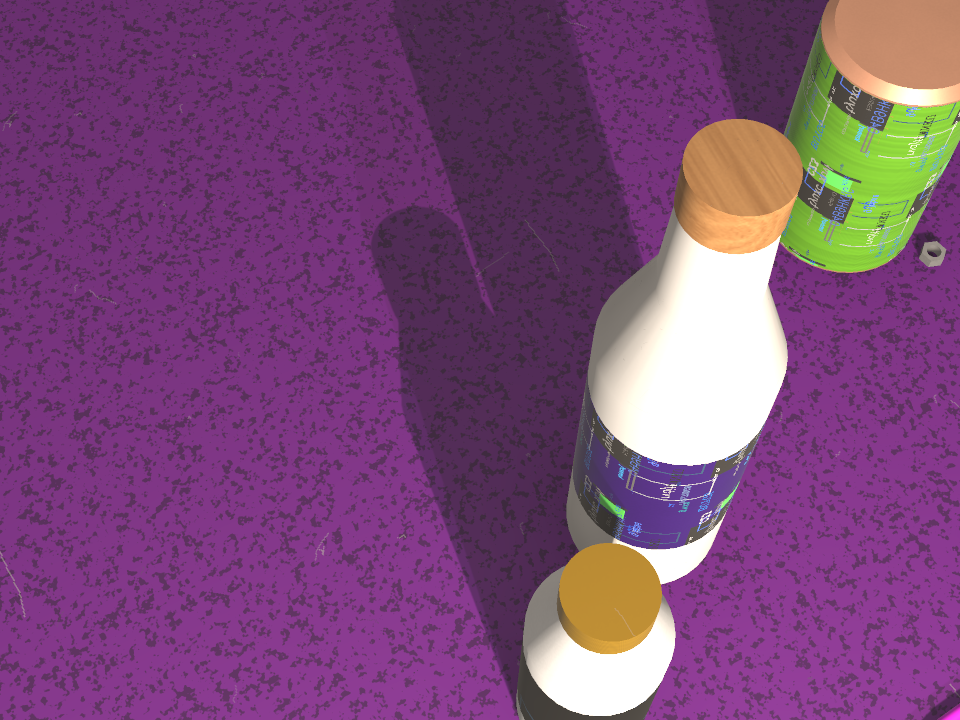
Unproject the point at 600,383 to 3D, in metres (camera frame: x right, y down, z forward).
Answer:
(0.037, 0.007, 0.423)

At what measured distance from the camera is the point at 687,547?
50.1 cm

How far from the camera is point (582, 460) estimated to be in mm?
480

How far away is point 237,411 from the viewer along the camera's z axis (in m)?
0.567

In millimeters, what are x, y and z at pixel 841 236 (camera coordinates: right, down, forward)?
(151, -51, 572)

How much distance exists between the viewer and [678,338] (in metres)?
0.388

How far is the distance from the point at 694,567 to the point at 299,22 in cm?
32.6

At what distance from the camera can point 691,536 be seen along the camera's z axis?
0.491m

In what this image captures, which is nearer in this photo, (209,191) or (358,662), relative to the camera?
(358,662)

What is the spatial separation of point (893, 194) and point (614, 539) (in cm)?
18.0

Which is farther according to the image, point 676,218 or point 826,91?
point 826,91

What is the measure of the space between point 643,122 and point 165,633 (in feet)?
1.026

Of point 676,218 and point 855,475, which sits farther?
point 855,475

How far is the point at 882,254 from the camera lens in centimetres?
58.6

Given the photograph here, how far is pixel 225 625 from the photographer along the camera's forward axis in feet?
1.718

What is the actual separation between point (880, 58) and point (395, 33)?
0.828ft

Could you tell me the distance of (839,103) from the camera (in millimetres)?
513
